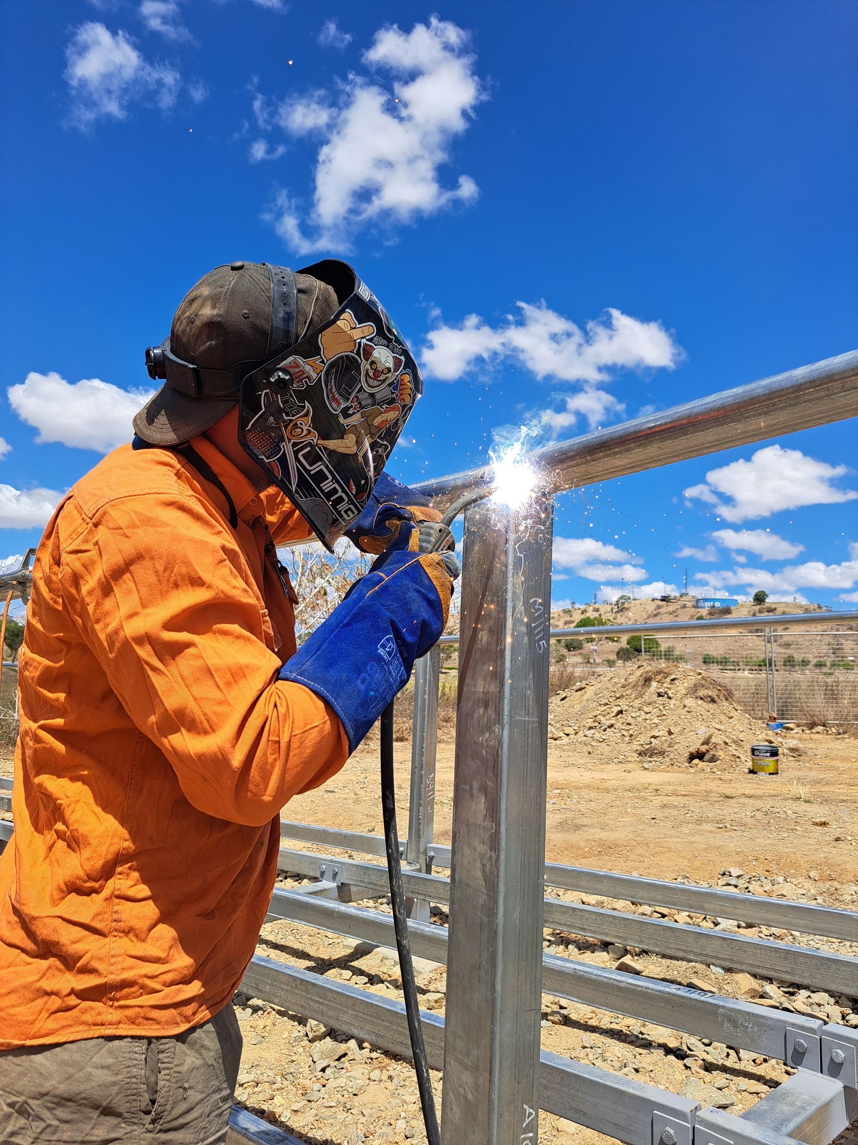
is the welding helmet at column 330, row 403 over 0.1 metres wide yes
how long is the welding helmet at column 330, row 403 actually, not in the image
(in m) 0.33 metres
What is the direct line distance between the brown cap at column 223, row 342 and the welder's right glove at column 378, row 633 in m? 0.40 metres
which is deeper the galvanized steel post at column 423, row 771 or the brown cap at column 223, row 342 the galvanized steel post
